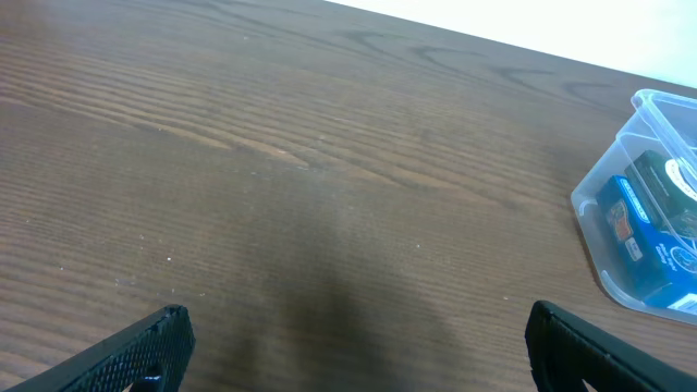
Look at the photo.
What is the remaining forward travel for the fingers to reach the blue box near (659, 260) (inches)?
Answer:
4.1 in
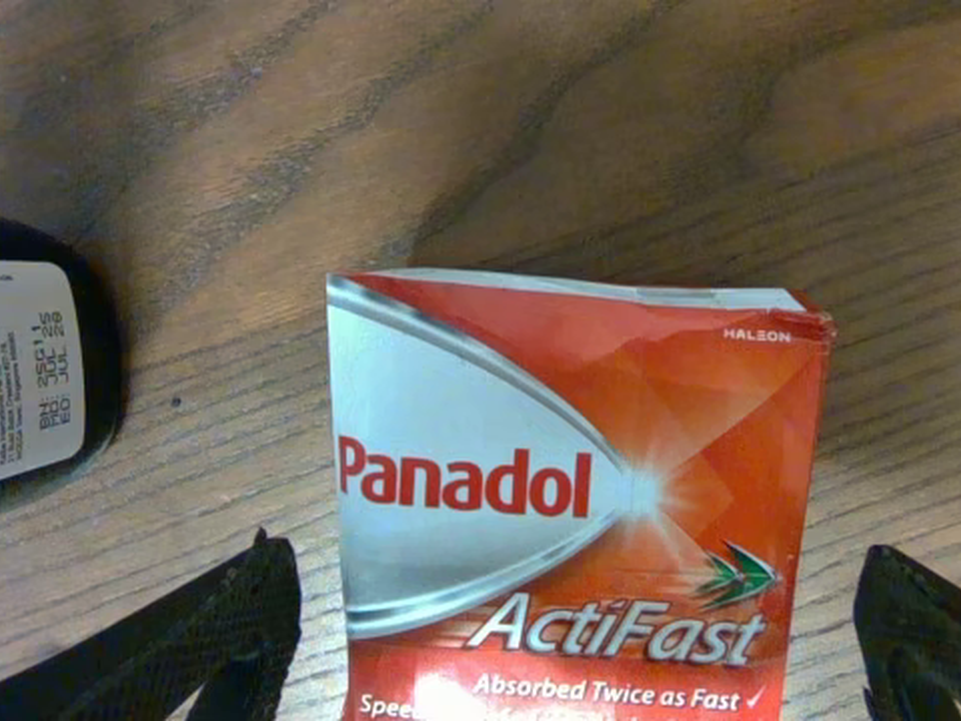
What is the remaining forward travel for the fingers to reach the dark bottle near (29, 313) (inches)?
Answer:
1.1 in
